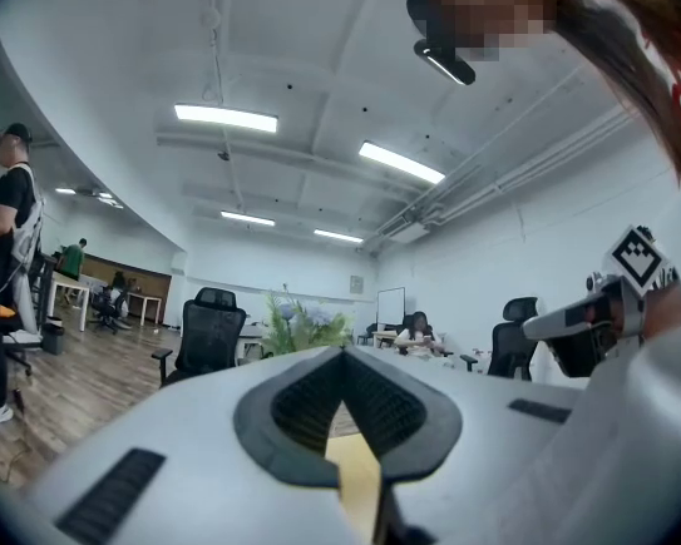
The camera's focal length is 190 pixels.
- If you stretched a string from the spot at pixel x=363, y=206 straight to the spot at pixel x=368, y=148, how long would it be? In meters, please. A rough figure will do. Just the number.
= 2.3
- the spot at pixel x=363, y=206 further than 2.9 m from cam
= yep
- Is the spot at pixel x=277, y=224 more in the foreground than the spot at pixel x=478, y=150?
= nope
- Can you tell if the spot at pixel x=270, y=105 is closer to the camera than the spot at pixel x=454, y=203?
= yep
